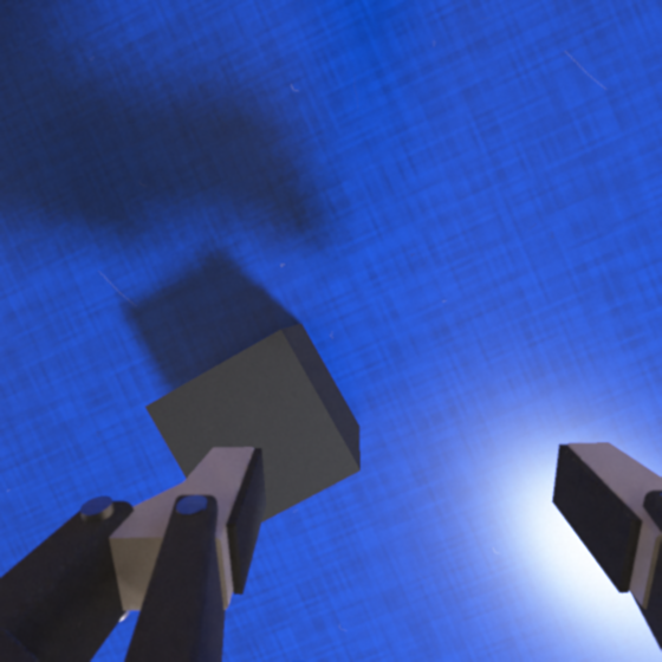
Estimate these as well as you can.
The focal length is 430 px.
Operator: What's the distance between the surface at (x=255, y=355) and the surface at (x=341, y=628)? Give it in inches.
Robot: 5.7 inches.
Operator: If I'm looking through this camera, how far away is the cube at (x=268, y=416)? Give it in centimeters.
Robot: 13.9 centimeters.
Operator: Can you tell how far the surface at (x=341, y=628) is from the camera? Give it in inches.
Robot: 7.8 inches.
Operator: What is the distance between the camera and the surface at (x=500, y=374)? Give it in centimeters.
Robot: 18.6 centimeters.
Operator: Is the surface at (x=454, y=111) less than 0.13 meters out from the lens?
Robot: No.
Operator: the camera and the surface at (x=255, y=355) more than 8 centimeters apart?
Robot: Yes.
